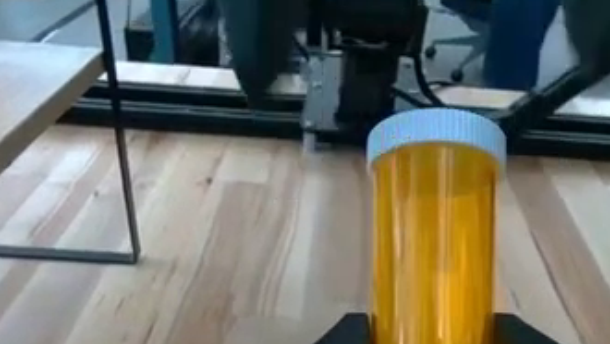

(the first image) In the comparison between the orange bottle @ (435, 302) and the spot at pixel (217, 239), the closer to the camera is the orange bottle @ (435, 302).
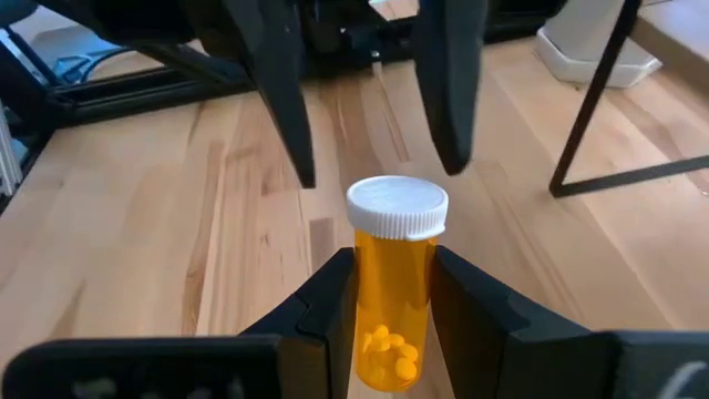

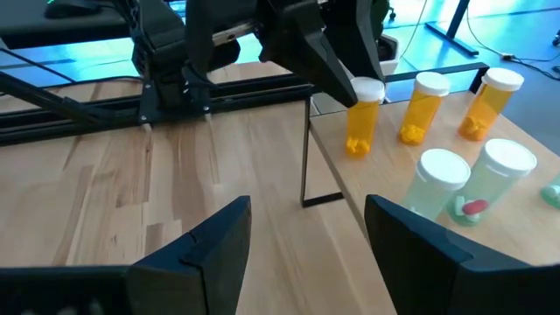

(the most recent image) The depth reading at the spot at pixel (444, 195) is 16cm.
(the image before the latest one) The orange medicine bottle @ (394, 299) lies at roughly 10cm from the camera.
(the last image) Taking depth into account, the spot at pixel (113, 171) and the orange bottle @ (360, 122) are 38cm apart.
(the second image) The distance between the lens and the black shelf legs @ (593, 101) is 22cm.
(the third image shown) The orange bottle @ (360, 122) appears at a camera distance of 22cm.
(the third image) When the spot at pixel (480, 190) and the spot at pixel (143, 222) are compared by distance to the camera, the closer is the spot at pixel (480, 190).
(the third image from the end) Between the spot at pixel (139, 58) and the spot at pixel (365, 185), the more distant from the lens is the spot at pixel (139, 58).
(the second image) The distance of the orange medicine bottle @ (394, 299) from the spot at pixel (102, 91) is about 53cm.
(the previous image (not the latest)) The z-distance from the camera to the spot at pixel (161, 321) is 26cm.
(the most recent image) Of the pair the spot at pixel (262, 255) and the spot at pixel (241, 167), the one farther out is the spot at pixel (241, 167).
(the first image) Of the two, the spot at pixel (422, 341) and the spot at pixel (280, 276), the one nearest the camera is the spot at pixel (422, 341).
